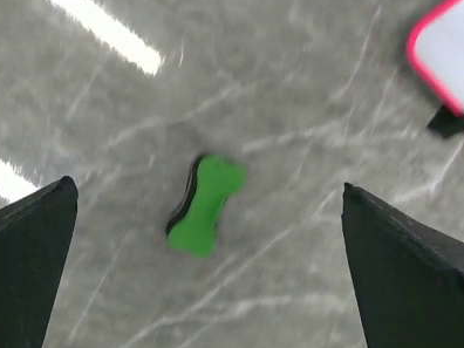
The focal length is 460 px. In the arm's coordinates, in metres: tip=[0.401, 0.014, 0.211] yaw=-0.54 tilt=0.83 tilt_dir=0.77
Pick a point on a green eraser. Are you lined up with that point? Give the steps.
Green eraser: at (217, 177)
Spot straight below the gripper: (149, 138)
Gap right in the picture ≈ 0.046 m
Gap up in the picture ≈ -0.027 m
Picture right, in the arm's axes = (cos(yaw), sin(yaw)) = (cos(-0.54), sin(-0.54)) = (0.858, -0.514)
Picture up, in the arm's axes = (-sin(yaw), cos(yaw)) = (0.514, 0.858)
Move = gap right · picture right + gap up · picture up = 0.046 · (0.858, -0.514) + (-0.027) · (0.514, 0.858) = (0.026, -0.047) m
New position = tip + move = (0.401, 0.014) + (0.026, -0.047) = (0.427, -0.033) m
Distance to move = √(0.026² + (-0.047)²) = 0.054 m
Lined up (within 0.02 m)? 0.054 ≥ 0.02, so no
